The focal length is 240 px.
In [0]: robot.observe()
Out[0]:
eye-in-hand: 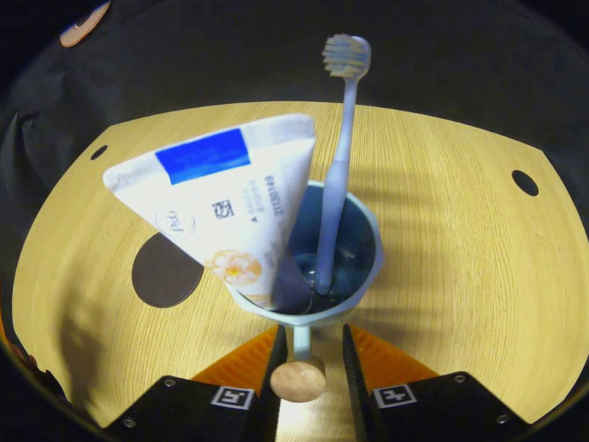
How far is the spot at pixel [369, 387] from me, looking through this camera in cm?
6.8 cm
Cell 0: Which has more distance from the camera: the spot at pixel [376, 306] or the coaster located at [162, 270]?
the coaster located at [162, 270]
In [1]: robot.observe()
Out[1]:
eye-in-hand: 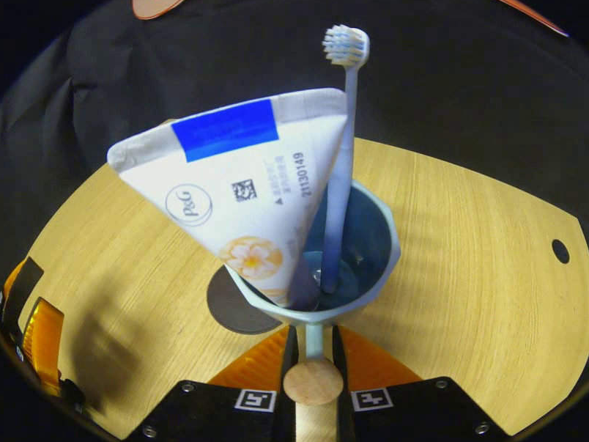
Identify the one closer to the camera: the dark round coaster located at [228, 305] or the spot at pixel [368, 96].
the dark round coaster located at [228, 305]
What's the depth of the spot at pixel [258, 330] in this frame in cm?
17.6 cm
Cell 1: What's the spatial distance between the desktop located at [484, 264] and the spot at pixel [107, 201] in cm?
57.0 cm
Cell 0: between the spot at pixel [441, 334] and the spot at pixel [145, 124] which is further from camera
the spot at pixel [145, 124]
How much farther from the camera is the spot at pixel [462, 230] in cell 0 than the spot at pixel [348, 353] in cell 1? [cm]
10.9 cm
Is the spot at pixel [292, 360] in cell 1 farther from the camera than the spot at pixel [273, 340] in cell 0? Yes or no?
no
